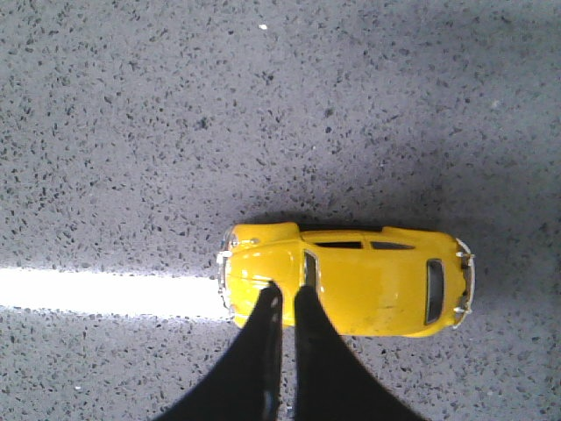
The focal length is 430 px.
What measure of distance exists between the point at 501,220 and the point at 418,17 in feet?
0.34

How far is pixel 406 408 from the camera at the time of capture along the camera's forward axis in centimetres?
6.5

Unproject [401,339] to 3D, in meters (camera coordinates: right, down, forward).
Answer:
(0.056, 0.066, 0.205)

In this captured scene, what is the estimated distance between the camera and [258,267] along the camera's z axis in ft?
0.59

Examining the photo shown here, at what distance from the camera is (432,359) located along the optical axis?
0.673ft

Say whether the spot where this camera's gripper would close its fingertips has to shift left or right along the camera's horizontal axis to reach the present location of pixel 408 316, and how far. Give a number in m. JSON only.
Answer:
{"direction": "right", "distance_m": 0.048}

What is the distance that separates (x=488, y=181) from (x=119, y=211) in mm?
176

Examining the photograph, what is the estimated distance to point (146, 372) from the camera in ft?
0.68

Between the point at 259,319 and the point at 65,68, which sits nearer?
the point at 259,319

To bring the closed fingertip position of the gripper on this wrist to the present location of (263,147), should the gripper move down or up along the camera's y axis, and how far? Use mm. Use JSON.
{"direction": "up", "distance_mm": 57}

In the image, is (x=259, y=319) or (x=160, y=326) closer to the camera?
(x=259, y=319)

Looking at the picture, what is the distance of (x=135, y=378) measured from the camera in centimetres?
20.8

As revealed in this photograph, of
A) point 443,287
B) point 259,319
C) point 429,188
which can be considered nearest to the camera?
point 259,319

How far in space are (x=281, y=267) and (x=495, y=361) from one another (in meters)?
0.12

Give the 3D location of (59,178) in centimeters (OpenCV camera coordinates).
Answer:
(-10.8, -1.1, 20.7)

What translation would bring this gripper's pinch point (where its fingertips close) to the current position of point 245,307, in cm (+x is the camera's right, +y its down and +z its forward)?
(-1.7, 1.4, 6.6)

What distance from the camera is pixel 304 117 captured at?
0.20 meters

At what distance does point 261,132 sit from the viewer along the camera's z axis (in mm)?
205

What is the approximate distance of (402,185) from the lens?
0.20 m

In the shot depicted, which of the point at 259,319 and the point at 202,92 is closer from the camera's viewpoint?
the point at 259,319

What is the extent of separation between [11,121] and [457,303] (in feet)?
0.72

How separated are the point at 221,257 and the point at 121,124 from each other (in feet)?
0.26

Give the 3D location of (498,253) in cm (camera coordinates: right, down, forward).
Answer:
(10.1, 2.5, 20.4)

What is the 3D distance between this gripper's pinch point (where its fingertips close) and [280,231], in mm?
70

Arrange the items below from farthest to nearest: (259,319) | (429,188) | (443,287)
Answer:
(429,188) > (443,287) > (259,319)

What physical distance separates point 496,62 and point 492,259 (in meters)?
0.09

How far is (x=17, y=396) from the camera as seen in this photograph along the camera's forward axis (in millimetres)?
209
